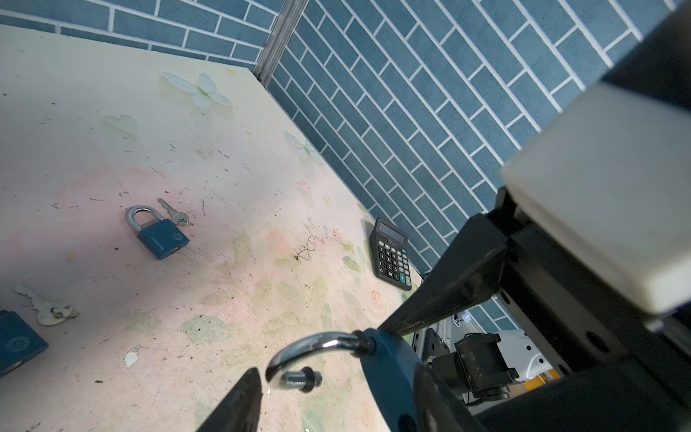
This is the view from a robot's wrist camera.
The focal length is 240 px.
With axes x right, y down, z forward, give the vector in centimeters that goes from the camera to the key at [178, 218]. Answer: (-20.3, -2.2, 31.2)
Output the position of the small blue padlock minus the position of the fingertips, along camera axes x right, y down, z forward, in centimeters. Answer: (-19.7, -4.9, 18.1)
